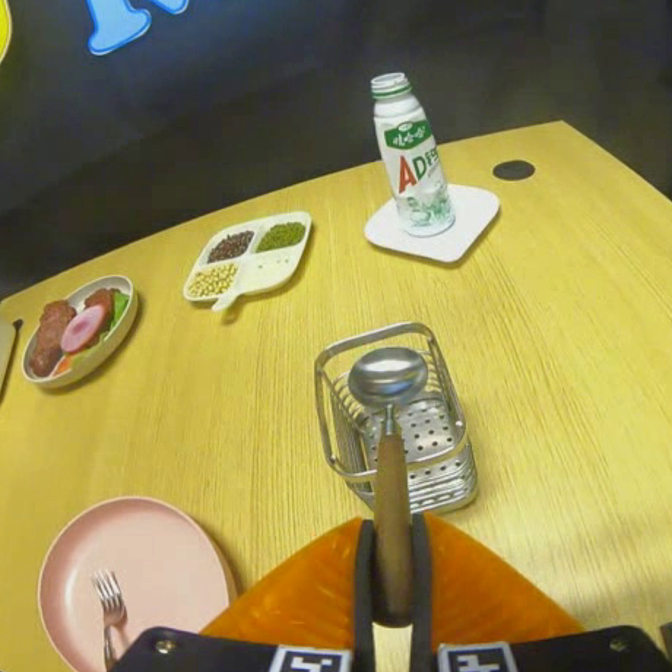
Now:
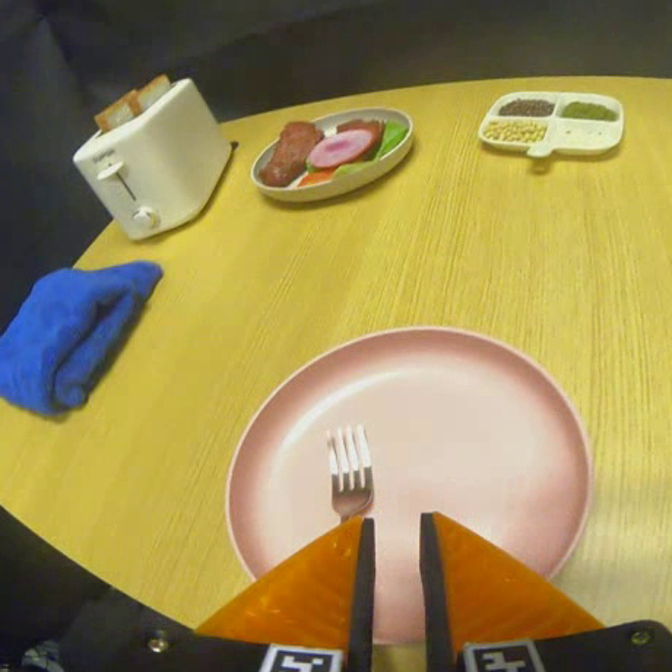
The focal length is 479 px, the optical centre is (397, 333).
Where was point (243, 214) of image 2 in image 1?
[25, 399]
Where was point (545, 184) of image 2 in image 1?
[233, 333]
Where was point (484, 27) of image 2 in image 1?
[196, 162]
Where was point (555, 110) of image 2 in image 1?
[253, 242]
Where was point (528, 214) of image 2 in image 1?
[216, 368]
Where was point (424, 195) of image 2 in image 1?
[141, 361]
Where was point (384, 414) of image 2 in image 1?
[118, 565]
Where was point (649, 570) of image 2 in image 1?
hidden
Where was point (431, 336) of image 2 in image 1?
[129, 504]
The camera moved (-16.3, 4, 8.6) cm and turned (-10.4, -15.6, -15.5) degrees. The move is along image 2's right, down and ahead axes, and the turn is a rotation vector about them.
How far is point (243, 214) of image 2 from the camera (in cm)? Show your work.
Same point in image 1: (25, 399)
Lens distortion: too large to triangulate
Depth ~ 52.3 cm
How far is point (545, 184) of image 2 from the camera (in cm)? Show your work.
Same point in image 1: (233, 333)
Lens distortion: too large to triangulate
Depth ~ 42.0 cm
